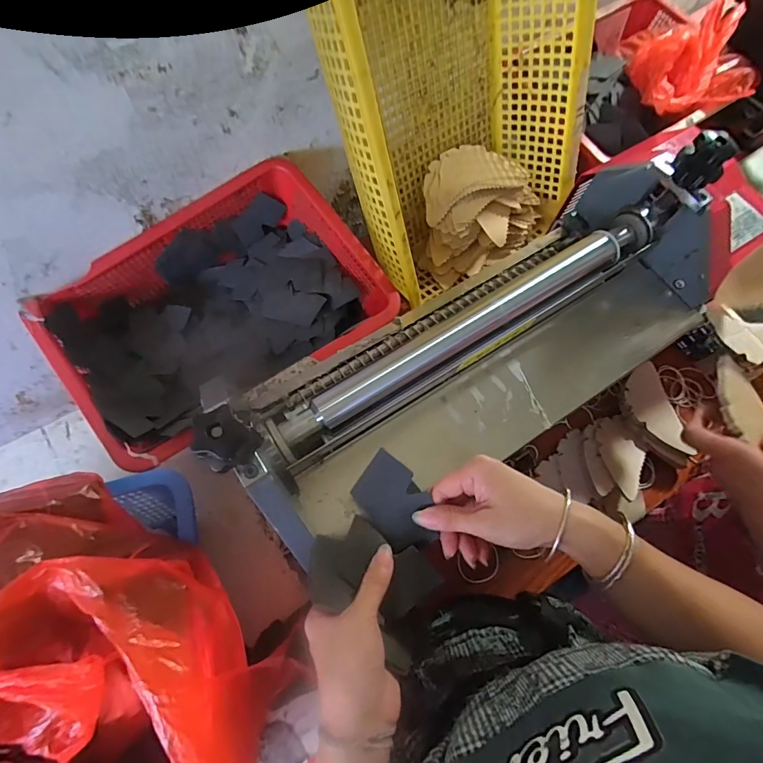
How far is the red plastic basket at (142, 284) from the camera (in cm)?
56.6
